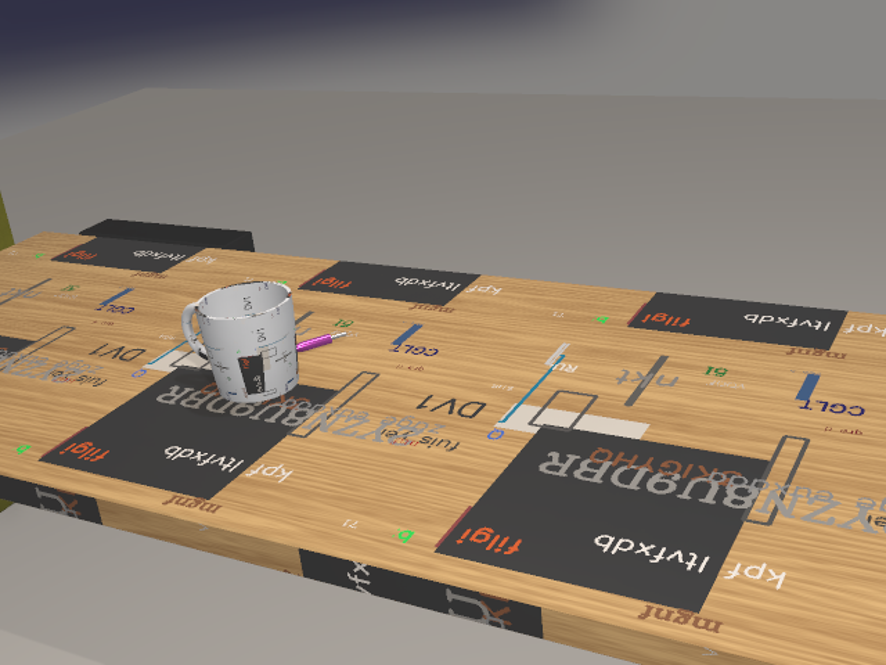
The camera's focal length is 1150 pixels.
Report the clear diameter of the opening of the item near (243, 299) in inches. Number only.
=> 3
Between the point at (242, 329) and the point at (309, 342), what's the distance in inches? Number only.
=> 5
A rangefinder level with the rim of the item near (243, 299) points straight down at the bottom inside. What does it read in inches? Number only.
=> 3
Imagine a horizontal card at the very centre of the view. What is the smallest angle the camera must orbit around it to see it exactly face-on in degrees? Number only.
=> 66
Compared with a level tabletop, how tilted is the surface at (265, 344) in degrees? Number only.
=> 86
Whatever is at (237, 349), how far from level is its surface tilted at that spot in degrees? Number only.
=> 86
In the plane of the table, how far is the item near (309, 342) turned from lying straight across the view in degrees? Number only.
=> 28
